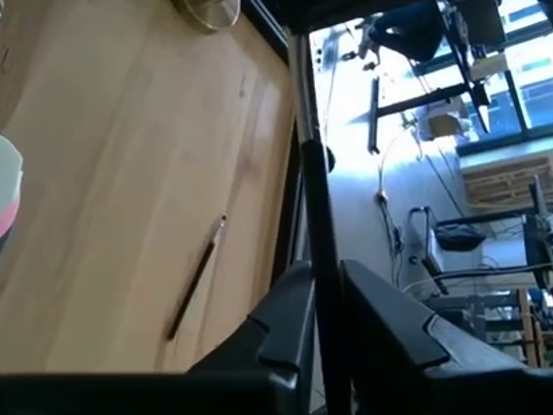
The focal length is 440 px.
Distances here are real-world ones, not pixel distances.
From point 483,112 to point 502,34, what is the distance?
485 millimetres

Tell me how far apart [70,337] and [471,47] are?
111.98 inches

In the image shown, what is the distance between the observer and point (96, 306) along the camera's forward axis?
336 millimetres

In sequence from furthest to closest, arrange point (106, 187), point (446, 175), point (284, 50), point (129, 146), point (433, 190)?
point (446, 175)
point (433, 190)
point (284, 50)
point (129, 146)
point (106, 187)

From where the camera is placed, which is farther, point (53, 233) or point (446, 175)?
point (446, 175)

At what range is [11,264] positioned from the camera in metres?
0.29

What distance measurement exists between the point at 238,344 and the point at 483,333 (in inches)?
123.41

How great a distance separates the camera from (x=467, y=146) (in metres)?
5.44

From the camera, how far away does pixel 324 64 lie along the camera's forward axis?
9.112 ft

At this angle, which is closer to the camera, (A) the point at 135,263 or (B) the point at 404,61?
(A) the point at 135,263

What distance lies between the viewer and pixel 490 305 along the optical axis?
2.85m

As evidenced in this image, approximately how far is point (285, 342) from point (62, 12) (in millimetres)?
381

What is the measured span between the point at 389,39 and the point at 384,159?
2.862 feet

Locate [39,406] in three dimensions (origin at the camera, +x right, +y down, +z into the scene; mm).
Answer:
(-19, 16, 35)

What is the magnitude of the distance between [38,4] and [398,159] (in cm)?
352.2

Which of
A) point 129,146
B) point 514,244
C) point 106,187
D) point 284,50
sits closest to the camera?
point 106,187

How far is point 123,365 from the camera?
1.138ft

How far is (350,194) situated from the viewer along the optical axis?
276.7 cm

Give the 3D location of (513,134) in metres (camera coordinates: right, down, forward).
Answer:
(2.836, -0.879, 5.087)

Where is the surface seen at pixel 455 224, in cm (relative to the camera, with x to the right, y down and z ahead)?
(152.2, 14.1, 365.1)

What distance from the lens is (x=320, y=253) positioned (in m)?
0.10

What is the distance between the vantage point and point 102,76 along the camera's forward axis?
0.38m

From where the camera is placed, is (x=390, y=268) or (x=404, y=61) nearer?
(x=390, y=268)
